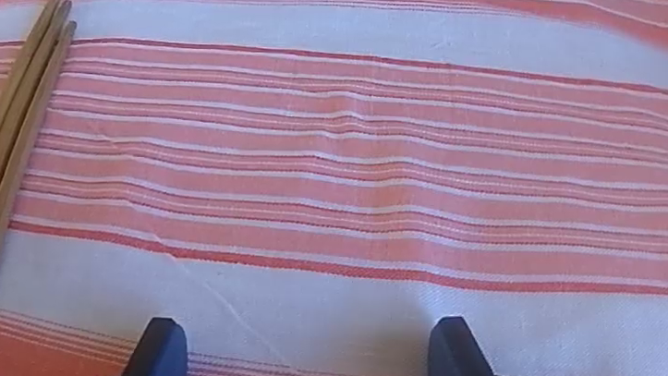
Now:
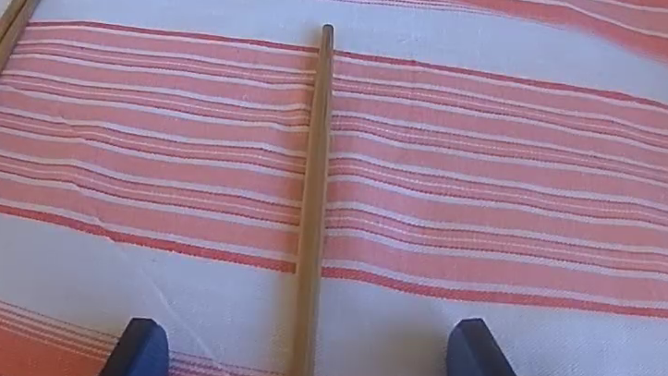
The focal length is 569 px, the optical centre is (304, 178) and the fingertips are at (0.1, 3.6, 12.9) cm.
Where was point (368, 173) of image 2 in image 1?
[419, 175]
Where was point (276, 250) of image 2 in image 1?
[341, 256]
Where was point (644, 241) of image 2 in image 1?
out of view
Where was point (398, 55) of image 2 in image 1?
[433, 59]
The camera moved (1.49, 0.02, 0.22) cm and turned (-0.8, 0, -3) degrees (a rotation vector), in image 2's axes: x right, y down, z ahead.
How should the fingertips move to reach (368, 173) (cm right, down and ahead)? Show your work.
Same point in image 1: (419, 175)
Lens distortion: small
With the camera's turn undone = (419, 175) rotated by (0.8, 0, 3) degrees = (419, 173)
Disparity in x = 419 − 368 = 51 px
Pixels from centre = 419 − 304 = 115 px
Depth = (focal length × move right − pixels from centre × move ahead) / disparity = (569 × 1.49 − 115 × 0.22) / 51 = (847.81 − 25.3) / 51 = 822.51 / 51 = 16.1 cm
Right of the camera = (x − centre x) × depth / focal length = (368 − 304) × 16.1 / 569 = 1.8 cm
Down from the camera = (y − centre y) × depth / focal length = (173 − 178) × 16.1 / 569 = -0.1 cm
From the fingertips = (right, down, depth) − fingertips = (1.8, -0.1, 16.1) − (0.1, 3.6, 12.9) = (1.7, -3.7, 3.2) cm
Between the fingers? no
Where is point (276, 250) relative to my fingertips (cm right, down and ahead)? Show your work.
Same point in image 1: (341, 256)
Lens distortion: small
With the camera's turn undone = (341, 256) rotated by (0.8, 0, 3) degrees = (337, 250)
Disparity in x = 337 − 276 = 61 px
Pixels from centre = 337 − 304 = 33 px
Depth = (focal length × move right − pixels from centre × move ahead) / disparity = (569 × 1.49 − 33 × 0.22) / 61 = (847.81 − 7.26) / 61 = 840.55 / 61 = 13.8 cm
Right of the camera = (x − centre x) × depth / focal length = (276 − 304) × 13.8 / 569 = -0.7 cm
Down from the camera = (y − centre y) × depth / focal length = (250 − 178) × 13.8 / 569 = 1.7 cm
From the fingertips = (right, down, depth) − fingertips = (-0.7, 1.7, 13.8) − (0.1, 3.6, 12.9) = (-0.8, -1.9, 0.9) cm
Between the fingers? maybe
